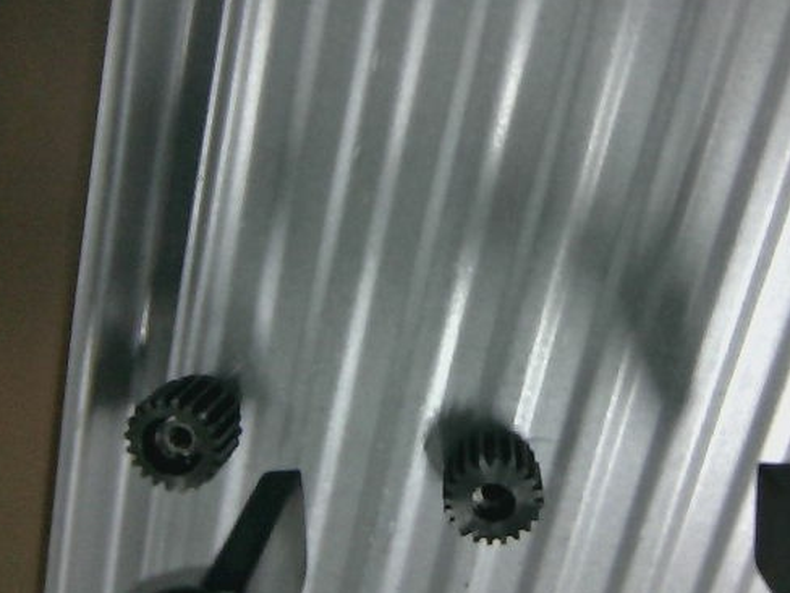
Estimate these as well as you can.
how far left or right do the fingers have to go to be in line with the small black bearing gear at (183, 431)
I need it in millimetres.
Should be 72 mm to the left.
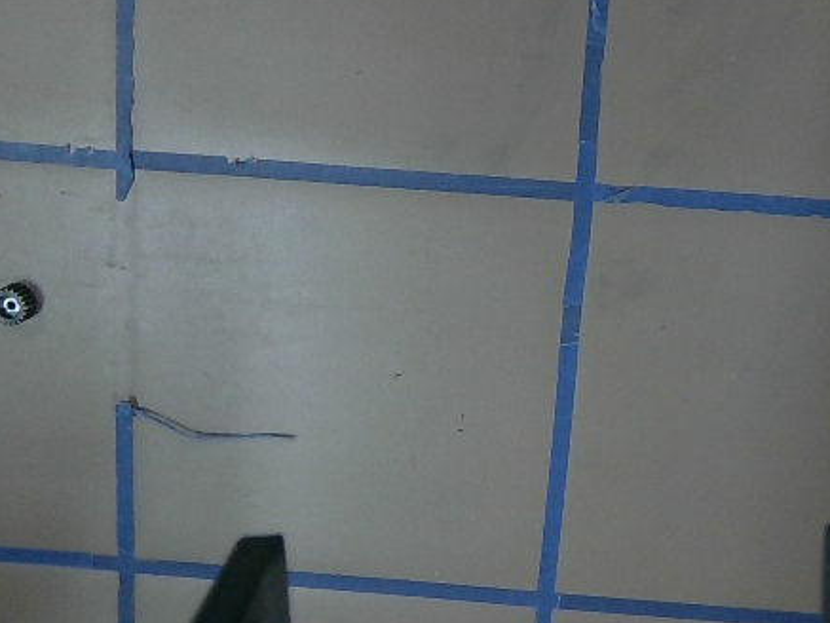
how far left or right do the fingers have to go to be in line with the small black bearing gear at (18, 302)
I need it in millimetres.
Should be 266 mm to the left.
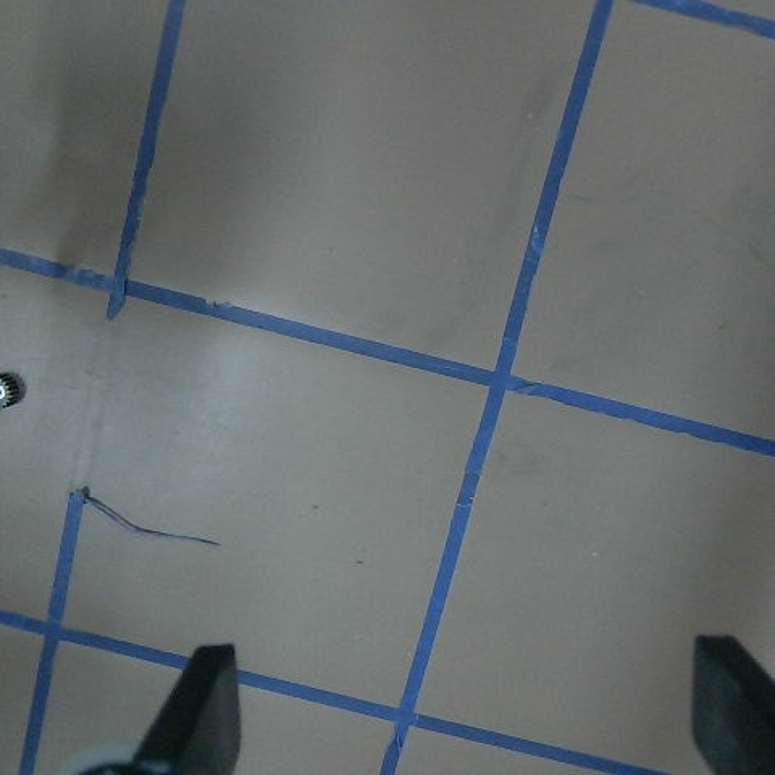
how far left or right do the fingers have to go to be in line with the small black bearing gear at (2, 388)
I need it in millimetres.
Should be 267 mm to the left.
